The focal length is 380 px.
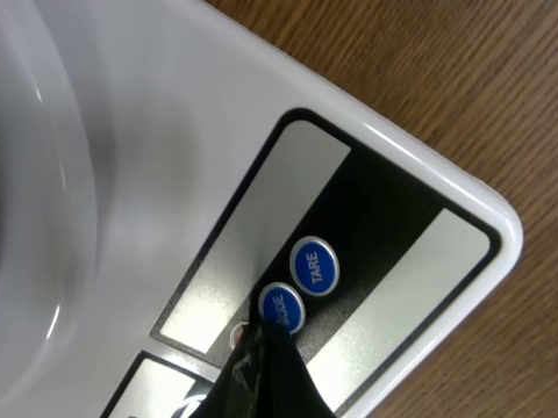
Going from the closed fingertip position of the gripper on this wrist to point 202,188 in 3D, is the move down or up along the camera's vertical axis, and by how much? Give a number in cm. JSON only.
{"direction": "up", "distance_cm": 3.8}

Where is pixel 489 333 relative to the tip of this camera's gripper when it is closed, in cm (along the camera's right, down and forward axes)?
(6.0, 0.0, 0.8)

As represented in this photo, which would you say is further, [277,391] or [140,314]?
[140,314]

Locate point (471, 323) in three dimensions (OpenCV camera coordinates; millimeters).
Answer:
(53, 31, 103)

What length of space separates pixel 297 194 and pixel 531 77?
60 millimetres

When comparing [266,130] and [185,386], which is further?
[185,386]

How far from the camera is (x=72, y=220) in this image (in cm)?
7.5

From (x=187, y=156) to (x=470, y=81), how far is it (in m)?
0.066

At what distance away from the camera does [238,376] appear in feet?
0.215

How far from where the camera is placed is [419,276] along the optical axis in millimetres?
85

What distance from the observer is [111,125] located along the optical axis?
7.9 cm

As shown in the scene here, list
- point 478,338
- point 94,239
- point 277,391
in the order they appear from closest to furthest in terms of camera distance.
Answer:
point 277,391
point 94,239
point 478,338

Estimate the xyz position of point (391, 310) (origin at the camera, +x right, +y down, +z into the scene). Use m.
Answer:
(0.026, 0.024, 0.089)

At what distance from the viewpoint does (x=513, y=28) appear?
83 mm

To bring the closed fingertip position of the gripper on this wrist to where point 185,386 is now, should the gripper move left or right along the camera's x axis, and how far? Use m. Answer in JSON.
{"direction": "left", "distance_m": 0.023}

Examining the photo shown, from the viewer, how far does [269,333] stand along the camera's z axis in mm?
84

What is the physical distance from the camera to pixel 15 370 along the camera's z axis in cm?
8.4

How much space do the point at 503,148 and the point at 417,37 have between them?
1.30 inches

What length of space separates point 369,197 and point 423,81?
3.3 centimetres

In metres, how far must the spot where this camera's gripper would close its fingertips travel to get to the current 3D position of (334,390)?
0.022

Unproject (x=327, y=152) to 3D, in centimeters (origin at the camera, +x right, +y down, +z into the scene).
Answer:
(1.0, -1.1, 7.6)

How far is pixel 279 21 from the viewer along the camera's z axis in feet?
0.294

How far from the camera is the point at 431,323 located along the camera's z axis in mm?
90

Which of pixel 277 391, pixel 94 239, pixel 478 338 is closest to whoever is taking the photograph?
pixel 277 391

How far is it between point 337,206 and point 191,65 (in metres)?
0.041

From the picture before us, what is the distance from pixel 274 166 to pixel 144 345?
0.193 ft

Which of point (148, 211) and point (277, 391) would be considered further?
point (148, 211)
